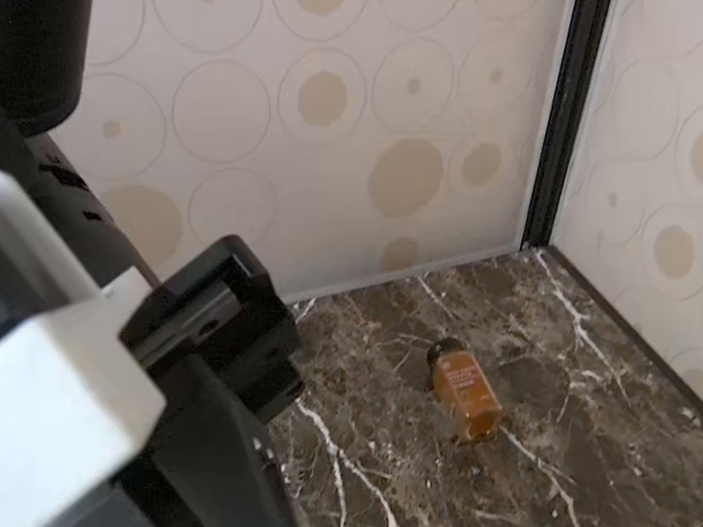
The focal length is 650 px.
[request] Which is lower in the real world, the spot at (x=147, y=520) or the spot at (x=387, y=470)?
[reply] spot at (x=387, y=470)
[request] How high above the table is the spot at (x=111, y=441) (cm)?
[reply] 45
